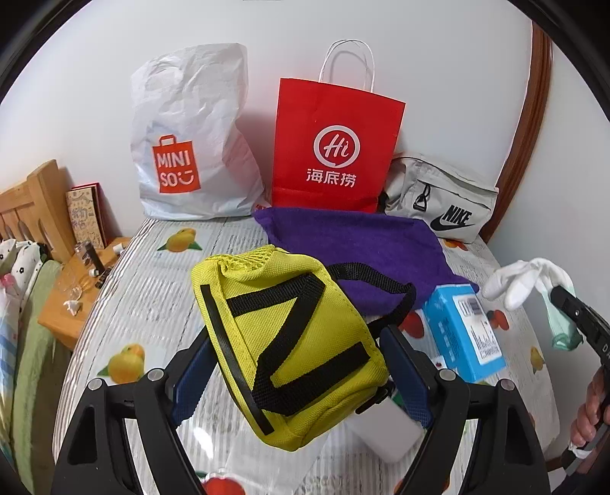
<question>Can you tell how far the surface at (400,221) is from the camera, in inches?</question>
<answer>Its depth is about 18in.</answer>
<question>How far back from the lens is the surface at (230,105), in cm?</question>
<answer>Maybe 28cm.</answer>
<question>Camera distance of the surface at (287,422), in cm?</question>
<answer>I'd estimate 8cm.</answer>
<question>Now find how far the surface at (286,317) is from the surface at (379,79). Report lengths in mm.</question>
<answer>They're about 550mm apart.</answer>
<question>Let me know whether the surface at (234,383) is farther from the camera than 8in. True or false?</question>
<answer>false</answer>
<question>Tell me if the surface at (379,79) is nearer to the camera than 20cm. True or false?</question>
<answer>false</answer>
